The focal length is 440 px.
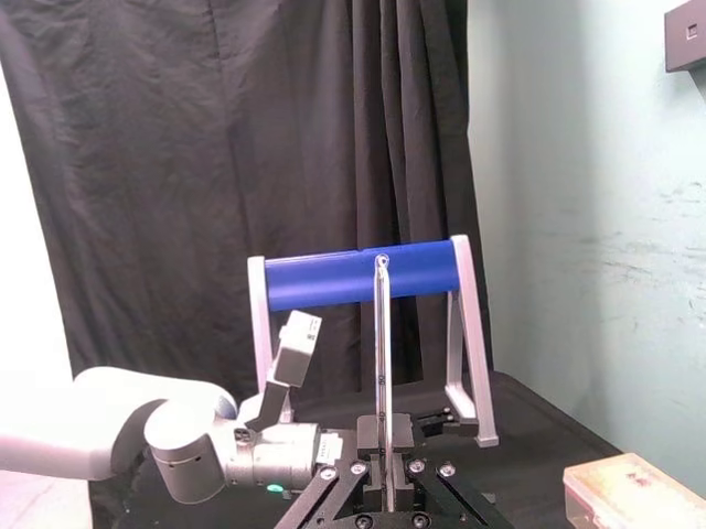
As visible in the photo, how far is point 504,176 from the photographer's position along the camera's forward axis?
121.5 cm

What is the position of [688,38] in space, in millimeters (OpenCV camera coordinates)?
(475, -335, 618)

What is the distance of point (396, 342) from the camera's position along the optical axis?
113.9 centimetres

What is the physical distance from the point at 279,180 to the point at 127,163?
47.1 cm

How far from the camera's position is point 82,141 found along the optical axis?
130.4 centimetres

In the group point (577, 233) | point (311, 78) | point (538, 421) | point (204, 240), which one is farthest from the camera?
point (204, 240)

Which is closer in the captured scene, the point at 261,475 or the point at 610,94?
the point at 261,475

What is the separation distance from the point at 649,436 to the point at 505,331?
52.9cm

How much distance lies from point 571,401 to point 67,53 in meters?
1.702

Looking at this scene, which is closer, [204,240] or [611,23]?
[611,23]

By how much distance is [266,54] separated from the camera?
1195mm

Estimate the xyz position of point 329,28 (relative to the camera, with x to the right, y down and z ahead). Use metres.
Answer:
(-0.074, -0.643, 1.139)

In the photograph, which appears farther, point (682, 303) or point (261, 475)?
point (682, 303)

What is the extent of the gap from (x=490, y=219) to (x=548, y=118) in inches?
15.27

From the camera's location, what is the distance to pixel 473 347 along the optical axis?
58.2 cm

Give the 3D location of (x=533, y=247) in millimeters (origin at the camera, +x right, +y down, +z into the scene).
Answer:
(457, -63, 1127)

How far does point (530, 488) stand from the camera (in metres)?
0.487

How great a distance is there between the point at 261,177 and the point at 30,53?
808 millimetres

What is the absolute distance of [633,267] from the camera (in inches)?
32.10

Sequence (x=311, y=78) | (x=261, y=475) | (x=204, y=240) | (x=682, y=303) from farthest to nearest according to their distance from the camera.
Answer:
(x=204, y=240) → (x=311, y=78) → (x=682, y=303) → (x=261, y=475)

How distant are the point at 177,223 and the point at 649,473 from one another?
4.098ft

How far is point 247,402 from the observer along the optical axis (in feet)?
1.253

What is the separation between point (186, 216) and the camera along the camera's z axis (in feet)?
4.222
